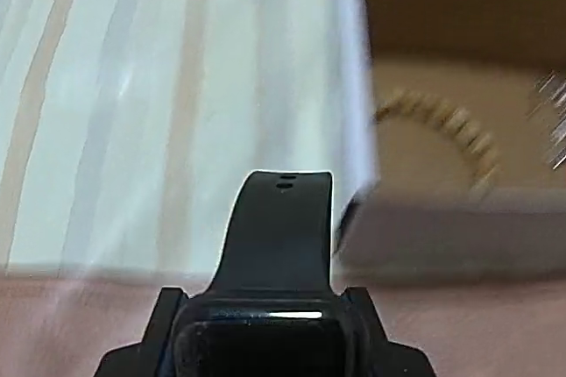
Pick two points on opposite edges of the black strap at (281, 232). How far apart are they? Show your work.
Actual span ≈ 2.1 cm
Edge pixels: (227, 232), (330, 233)
Span in the image = √((330 − 227)² + (233 − 232)²) = 103 px
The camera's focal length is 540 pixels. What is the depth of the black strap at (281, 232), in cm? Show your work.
Depth = focal length × actual span / span in the image = 540 × 2.1 / 103 = 11.0 cm
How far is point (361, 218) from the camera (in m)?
0.181
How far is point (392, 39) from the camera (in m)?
0.270
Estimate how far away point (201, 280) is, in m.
0.221
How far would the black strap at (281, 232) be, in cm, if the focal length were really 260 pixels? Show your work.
Depth = focal length × actual span / span in the image = 260 × 2.1 / 103 = 5.3 cm
